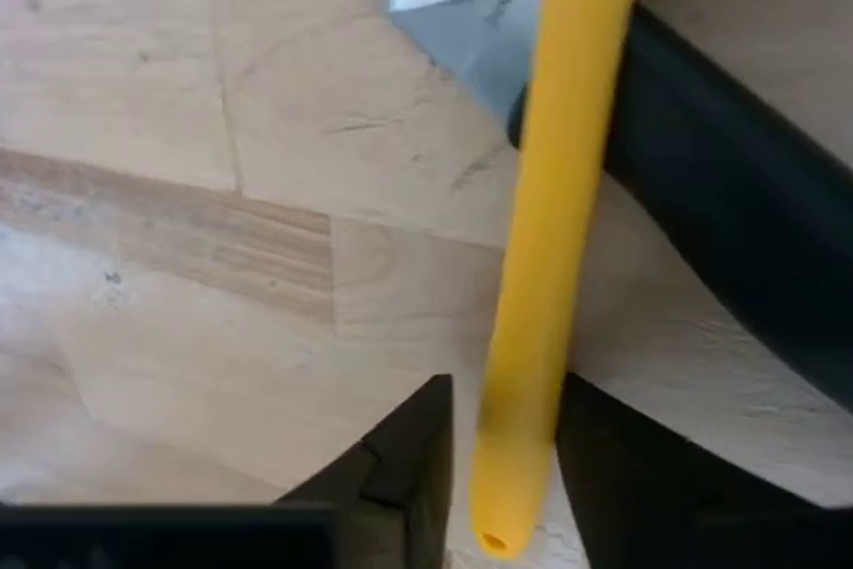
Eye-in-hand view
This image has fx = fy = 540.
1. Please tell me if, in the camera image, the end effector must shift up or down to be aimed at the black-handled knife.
Up.
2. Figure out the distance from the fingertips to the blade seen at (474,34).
0.067 m.
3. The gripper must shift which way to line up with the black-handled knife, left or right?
Right.
